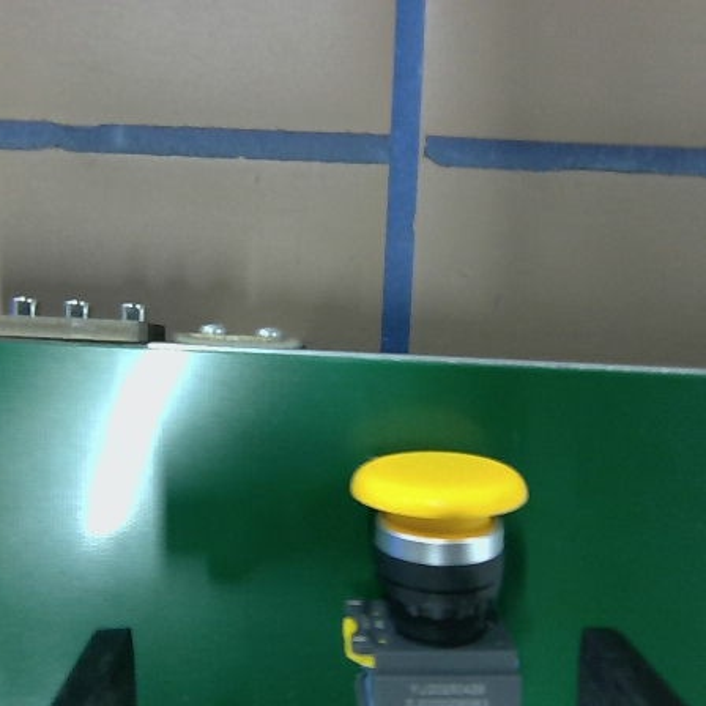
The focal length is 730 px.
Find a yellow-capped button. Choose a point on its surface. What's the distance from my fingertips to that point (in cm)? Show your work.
Where the fingertips would meet: pixel (363, 643), depth ~ 16.0 cm
Yellow-capped button: pixel (440, 495), depth ~ 17.6 cm
Ahead = object depth - fingertip depth = 17.6 - 16.0 = 1.6 cm
Right of the fingertips ~ 2.0 cm
Down from the fingertips ~ -3.0 cm
Distance = sqrt(ahead**2 + right**2 + down**2) = sqrt(1.6**2 + 2.0**2 + (-3.0)**2) = 3.9 cm
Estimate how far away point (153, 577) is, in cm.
19.1
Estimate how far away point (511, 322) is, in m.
0.255
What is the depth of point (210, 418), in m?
0.189
